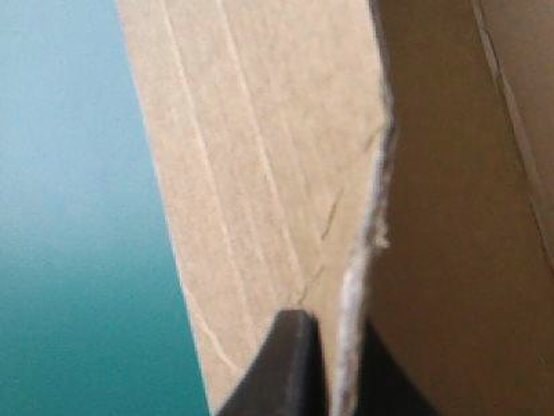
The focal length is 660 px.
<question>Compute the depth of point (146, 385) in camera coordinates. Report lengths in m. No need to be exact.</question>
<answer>0.39 m</answer>
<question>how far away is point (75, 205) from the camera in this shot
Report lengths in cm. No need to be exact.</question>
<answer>41 cm</answer>
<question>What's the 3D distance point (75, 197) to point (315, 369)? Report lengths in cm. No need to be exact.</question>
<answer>33 cm</answer>
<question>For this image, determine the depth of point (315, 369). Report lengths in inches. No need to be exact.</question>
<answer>4 in</answer>
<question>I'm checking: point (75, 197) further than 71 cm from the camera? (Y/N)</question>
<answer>N</answer>
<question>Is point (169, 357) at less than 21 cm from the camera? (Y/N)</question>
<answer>N</answer>
